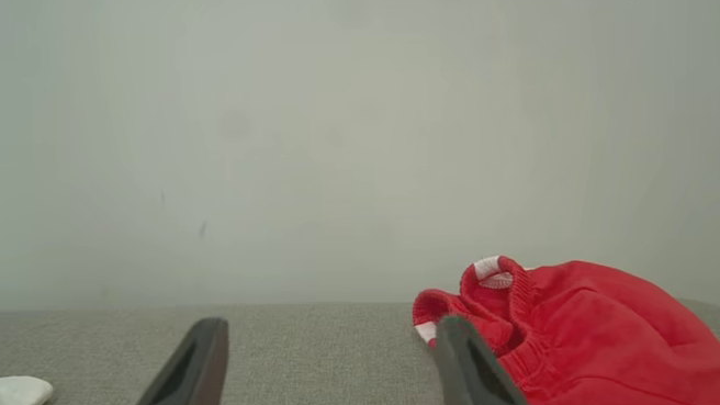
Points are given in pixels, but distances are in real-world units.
est. distance the spot at <366, 258> to the spot at <153, 64>	9.8 inches
est. distance the spot at <288, 179> to the spot at <321, 316>	6.5 inches
est. distance the spot at <562, 283> to the spot at <705, 1>	10.7 inches
the spot at <153, 64> camera depth	17.7 inches
closest between the spot at <366, 258> and the spot at <321, 316>	the spot at <321, 316>
the spot at <705, 1>/the spot at <562, 283> closer to camera	the spot at <562, 283>
